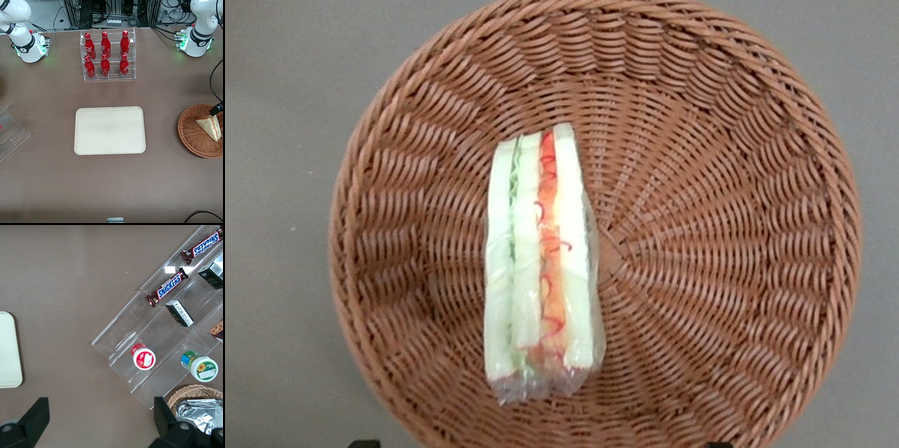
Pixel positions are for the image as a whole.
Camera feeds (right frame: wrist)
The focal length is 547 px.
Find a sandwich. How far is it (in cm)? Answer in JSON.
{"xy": [537, 261], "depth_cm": 25.5}
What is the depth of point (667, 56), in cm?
30.5
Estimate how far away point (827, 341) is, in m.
0.304
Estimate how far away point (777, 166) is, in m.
0.316
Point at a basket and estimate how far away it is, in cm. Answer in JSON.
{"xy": [724, 226], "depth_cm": 33.4}
